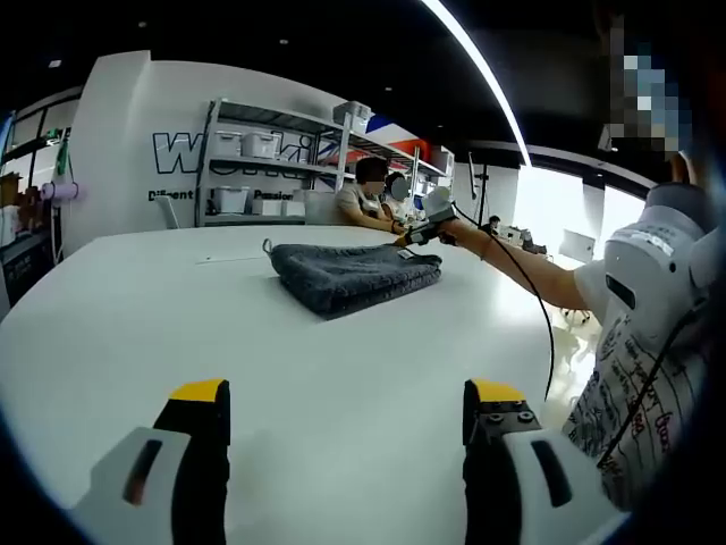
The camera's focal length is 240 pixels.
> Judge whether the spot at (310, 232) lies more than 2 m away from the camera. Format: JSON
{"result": false}
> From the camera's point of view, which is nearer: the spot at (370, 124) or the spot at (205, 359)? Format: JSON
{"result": "spot at (205, 359)"}
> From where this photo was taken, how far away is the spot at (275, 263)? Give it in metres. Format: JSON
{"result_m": 0.367}
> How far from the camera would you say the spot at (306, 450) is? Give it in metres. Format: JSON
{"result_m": 0.115}
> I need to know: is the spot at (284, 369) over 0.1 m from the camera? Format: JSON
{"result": true}
